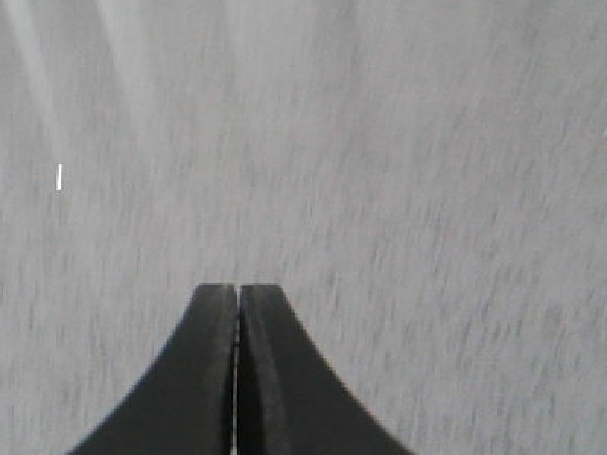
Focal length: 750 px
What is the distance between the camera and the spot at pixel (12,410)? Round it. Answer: About 0.25 metres
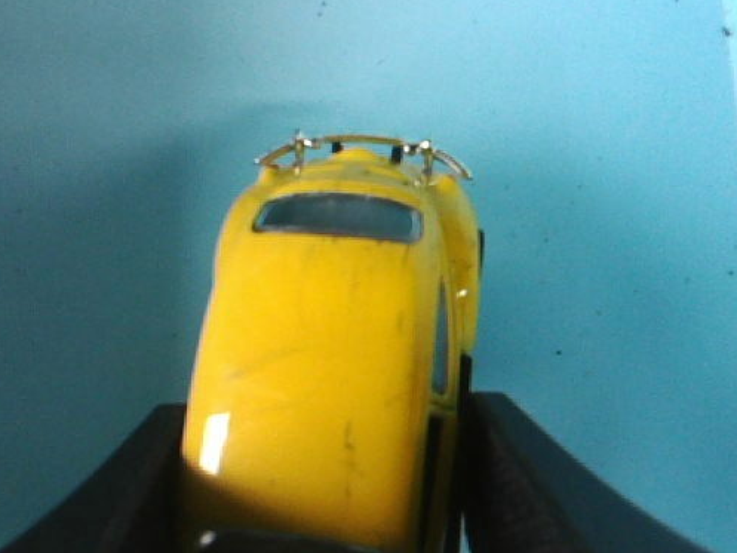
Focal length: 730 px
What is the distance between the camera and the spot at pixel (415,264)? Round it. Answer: About 0.10 metres
